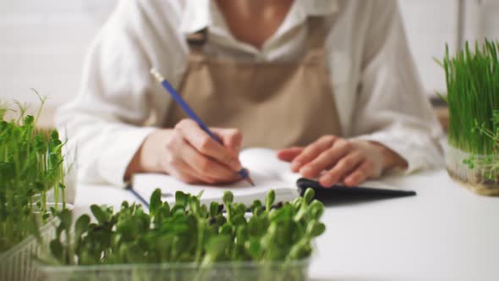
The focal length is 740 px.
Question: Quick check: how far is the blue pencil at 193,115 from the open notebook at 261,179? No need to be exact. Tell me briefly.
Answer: Roughly 11 centimeters in a straight line.

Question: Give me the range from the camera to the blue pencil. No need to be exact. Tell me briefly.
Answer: Close to 82 centimeters.

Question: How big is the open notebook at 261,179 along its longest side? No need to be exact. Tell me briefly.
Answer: It measures roughly 30 centimeters.

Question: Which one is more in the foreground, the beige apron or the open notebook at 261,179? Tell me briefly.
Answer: That's the open notebook.

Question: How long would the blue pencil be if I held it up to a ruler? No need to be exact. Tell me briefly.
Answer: I'd guess 17 centimeters.

